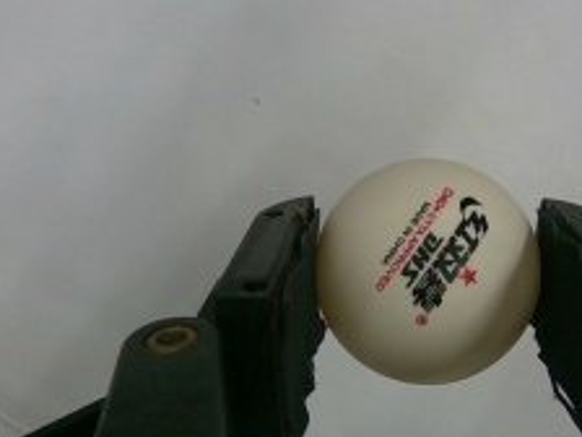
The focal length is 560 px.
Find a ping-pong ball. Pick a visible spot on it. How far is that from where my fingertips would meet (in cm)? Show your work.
Where the fingertips would meet: at (425, 259), depth ≈ 11.2 cm
Ping-pong ball: at (430, 248), depth ≈ 7.7 cm
Forward = object depth − fingertip depth = 7.7 − 11.2 = -3.5 cm
Right of the fingertips ≈ -0.3 cm
Down from the fingertips ≈ -0.4 cm
Total distance = √(forward² + right² + down²) = √((-3.5)² + (-0.3)² + (-0.4)²) = 3.5 cm
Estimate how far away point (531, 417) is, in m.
0.211
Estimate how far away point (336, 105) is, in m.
0.211
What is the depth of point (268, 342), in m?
0.071
